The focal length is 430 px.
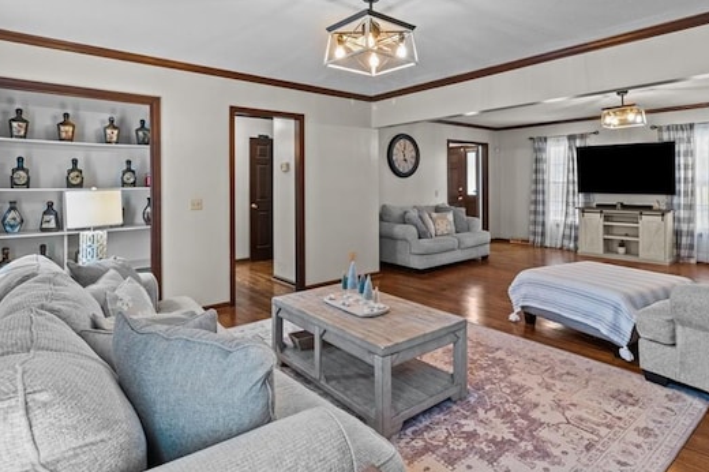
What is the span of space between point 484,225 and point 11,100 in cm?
799

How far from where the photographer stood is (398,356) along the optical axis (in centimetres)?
230

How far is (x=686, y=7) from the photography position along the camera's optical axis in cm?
287

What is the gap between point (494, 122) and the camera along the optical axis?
8080 mm

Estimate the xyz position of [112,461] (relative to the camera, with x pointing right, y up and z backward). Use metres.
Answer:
(-0.46, -0.43, -0.87)

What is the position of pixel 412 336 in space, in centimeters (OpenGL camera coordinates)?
(32, -54, -236)

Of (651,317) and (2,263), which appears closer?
(651,317)

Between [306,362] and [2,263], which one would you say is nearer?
[306,362]

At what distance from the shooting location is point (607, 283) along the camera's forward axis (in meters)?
3.42

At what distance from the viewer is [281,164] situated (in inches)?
237

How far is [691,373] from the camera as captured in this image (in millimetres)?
2562

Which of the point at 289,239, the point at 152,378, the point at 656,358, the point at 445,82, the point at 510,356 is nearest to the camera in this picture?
the point at 152,378

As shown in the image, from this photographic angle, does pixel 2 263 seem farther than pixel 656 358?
Yes

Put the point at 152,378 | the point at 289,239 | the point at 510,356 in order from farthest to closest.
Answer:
the point at 289,239 > the point at 510,356 > the point at 152,378

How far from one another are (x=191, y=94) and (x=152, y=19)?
117cm

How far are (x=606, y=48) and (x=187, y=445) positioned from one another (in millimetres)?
4051

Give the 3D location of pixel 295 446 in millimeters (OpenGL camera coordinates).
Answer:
(-129, -461, -981)

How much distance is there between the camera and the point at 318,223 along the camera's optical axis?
547cm

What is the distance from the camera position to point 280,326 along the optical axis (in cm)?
317

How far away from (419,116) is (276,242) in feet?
8.59

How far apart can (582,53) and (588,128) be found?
4695mm

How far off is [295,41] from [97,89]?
1.79m

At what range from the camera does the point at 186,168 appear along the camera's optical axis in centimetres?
436
